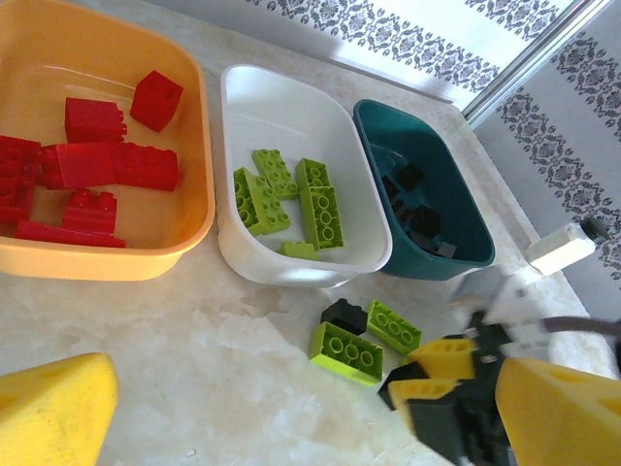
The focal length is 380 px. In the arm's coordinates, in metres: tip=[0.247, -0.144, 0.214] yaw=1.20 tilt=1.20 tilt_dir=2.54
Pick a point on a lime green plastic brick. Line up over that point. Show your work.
Lime green plastic brick: pixel (337, 349)
Spot straight below the gripper: below the image
Gap right in the image ~ 0.134 m
Gap up in the image ~ 0.097 m
Image right, in the arm's axes = (cos(yaw), sin(yaw)) = (cos(1.20), sin(1.20)) = (0.362, 0.932)
Image up, in the arm's axes = (-sin(yaw), cos(yaw)) = (-0.932, 0.362)
Move = gap right * image right + gap up * image up = 0.134 * (0.362, 0.932) + 0.097 * (-0.932, 0.362) = (-0.042, 0.160) m
New position = tip + move = (0.247, -0.144) + (-0.042, 0.160) = (0.205, 0.016) m
Distance to move = sqrt((-0.042)**2 + 0.160**2) = 0.165 m
Lined up already (within 0.02 m)? 0.165 >= 0.02, so no
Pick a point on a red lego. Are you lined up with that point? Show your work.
Red lego: pixel (158, 94)
Spot straight below the gripper: below the image
Gap right in the image ~ -0.070 m
Gap up in the image ~ 0.287 m
Image right, in the arm's axes = (cos(yaw), sin(yaw)) = (cos(1.20), sin(1.20)) = (0.362, 0.932)
Image up, in the arm's axes = (-sin(yaw), cos(yaw)) = (-0.932, 0.362)
Move = gap right * image right + gap up * image up = -0.070 * (0.362, 0.932) + 0.287 * (-0.932, 0.362) = (-0.293, 0.039) m
New position = tip + move = (0.247, -0.144) + (-0.293, 0.039) = (-0.046, -0.105) m
Distance to move = sqrt((-0.293)**2 + 0.039**2) = 0.296 m
Lined up (within 0.02 m)? 0.296 >= 0.02, so no
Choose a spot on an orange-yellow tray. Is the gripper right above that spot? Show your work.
Orange-yellow tray: pixel (63, 50)
Spot straight below the gripper: below the image
Gap right in the image ~ -0.159 m
Gap up in the image ~ 0.314 m
Image right, in the arm's axes = (cos(yaw), sin(yaw)) = (cos(1.20), sin(1.20)) = (0.362, 0.932)
Image up, in the arm's axes = (-sin(yaw), cos(yaw)) = (-0.932, 0.362)
Move = gap right * image right + gap up * image up = -0.159 * (0.362, 0.932) + 0.314 * (-0.932, 0.362) = (-0.350, -0.035) m
New position = tip + move = (0.247, -0.144) + (-0.350, -0.035) = (-0.103, -0.179) m
Distance to move = sqrt((-0.350)**2 + (-0.035)**2) = 0.352 m
Lined up (within 0.02 m)? 0.352 >= 0.02, so no
